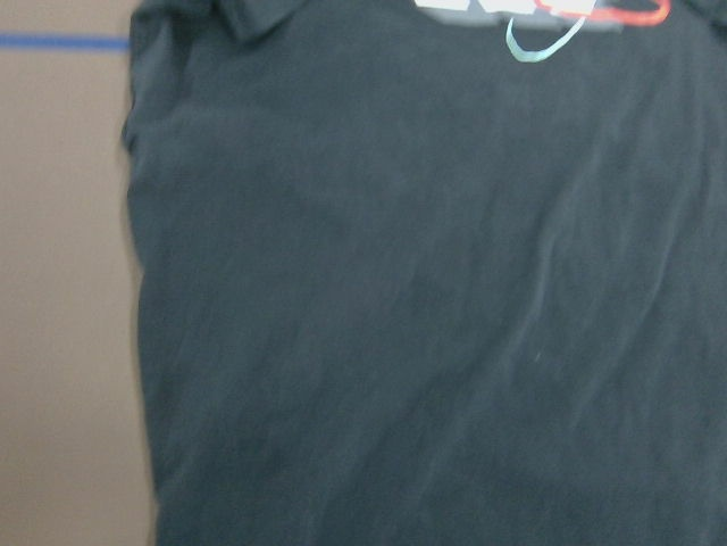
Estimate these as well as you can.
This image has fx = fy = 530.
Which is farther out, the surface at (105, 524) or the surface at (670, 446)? the surface at (670, 446)
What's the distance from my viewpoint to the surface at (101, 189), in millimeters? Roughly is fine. ~266mm
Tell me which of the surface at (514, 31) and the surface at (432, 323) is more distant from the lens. the surface at (514, 31)
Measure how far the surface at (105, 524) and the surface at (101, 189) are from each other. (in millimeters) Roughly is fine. ~157mm
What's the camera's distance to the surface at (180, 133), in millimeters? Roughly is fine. ~280mm
